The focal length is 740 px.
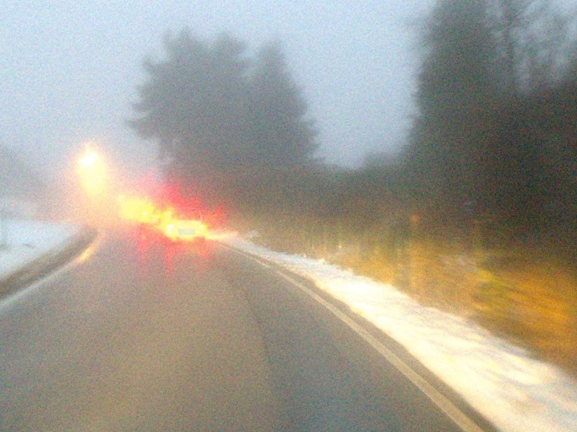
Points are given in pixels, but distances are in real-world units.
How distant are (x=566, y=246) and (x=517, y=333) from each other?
1769 millimetres

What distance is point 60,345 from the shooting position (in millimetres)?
7841

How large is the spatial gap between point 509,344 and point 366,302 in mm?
2947

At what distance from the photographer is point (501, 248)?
8435mm

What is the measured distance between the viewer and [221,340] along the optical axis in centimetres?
821

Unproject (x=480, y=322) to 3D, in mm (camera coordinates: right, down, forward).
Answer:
(2471, 1315, 9632)

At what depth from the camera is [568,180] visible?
6449mm

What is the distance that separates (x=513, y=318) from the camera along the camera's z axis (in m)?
8.39

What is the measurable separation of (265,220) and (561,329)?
2506cm

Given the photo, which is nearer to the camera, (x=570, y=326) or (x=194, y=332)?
(x=570, y=326)

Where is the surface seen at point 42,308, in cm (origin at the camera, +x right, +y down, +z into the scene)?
(-356, 127, 1069)

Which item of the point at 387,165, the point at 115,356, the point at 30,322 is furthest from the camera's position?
the point at 387,165

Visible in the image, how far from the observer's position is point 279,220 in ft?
106

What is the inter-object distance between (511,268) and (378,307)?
248 centimetres

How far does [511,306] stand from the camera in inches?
328

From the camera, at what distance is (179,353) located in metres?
7.50

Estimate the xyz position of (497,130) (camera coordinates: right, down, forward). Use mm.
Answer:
(2557, -1003, 9087)

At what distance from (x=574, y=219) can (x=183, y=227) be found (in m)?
23.0

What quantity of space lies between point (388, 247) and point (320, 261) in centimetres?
326

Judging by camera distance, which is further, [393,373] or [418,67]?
[418,67]

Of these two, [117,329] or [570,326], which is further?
[117,329]

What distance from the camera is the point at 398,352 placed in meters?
7.70

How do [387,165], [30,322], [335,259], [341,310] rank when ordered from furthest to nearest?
[387,165] → [335,259] → [341,310] → [30,322]
